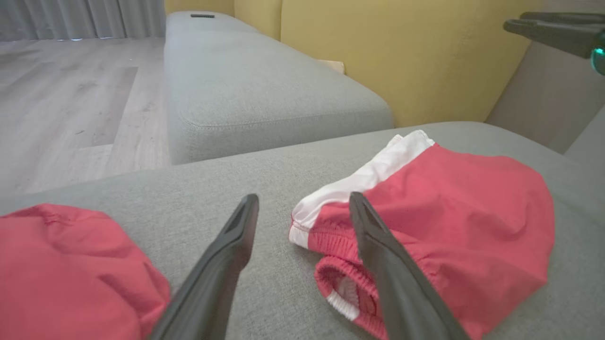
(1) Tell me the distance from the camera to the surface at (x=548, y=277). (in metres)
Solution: ~0.180 m
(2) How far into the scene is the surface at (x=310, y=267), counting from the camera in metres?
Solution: ~0.168 m
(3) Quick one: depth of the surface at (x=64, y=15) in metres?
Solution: ~2.239 m
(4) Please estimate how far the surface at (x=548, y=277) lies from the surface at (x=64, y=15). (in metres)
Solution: ~3.863 m
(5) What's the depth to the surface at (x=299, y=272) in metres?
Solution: ~0.165 m
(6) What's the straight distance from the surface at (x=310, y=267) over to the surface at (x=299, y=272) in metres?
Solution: ~0.009 m
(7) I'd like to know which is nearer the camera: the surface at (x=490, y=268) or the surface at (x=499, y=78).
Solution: the surface at (x=490, y=268)
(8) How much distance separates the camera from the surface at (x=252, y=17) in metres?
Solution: ~1.683 m
